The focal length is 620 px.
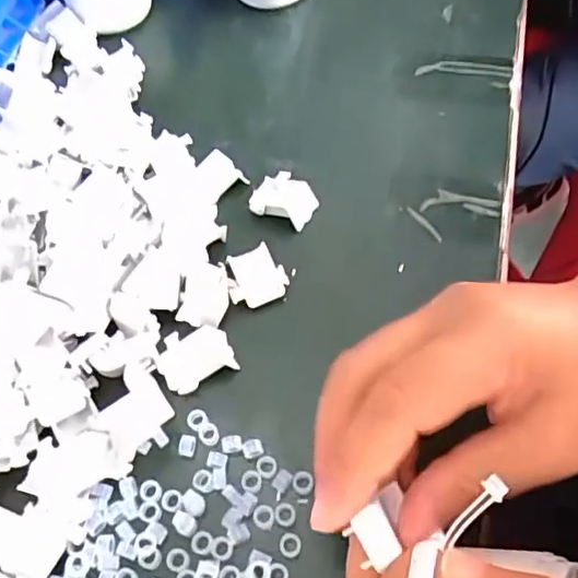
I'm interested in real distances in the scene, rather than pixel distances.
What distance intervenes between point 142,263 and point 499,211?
0.619ft

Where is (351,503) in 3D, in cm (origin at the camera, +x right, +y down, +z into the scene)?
(2.0, 6.8, 19.7)

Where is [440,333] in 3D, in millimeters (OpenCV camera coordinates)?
(50, 15, 205)

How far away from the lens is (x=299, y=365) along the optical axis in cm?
29.9

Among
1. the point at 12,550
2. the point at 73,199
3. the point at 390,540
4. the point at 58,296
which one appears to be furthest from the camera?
the point at 73,199

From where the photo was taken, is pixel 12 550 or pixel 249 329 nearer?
pixel 12 550

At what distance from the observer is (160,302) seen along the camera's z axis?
303 mm

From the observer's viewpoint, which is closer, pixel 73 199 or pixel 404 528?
pixel 404 528

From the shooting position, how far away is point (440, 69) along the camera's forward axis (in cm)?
39.3

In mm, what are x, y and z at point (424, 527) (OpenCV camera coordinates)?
(44, 78, 206)

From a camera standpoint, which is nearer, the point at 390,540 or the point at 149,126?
the point at 390,540

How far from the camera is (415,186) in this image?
0.344 m

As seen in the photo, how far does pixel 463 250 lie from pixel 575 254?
2.083 ft

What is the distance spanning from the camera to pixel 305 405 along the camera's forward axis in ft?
0.936

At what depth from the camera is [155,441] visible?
27.9 centimetres

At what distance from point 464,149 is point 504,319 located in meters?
0.178

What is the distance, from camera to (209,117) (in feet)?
1.248

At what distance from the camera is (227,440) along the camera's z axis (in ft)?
0.901

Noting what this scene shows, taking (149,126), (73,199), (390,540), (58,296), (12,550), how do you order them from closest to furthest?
(390,540)
(12,550)
(58,296)
(73,199)
(149,126)

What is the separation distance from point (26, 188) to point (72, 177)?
24mm

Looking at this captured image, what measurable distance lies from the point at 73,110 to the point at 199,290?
14.8cm

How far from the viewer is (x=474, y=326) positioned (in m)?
0.201

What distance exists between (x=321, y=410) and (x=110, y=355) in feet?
0.366
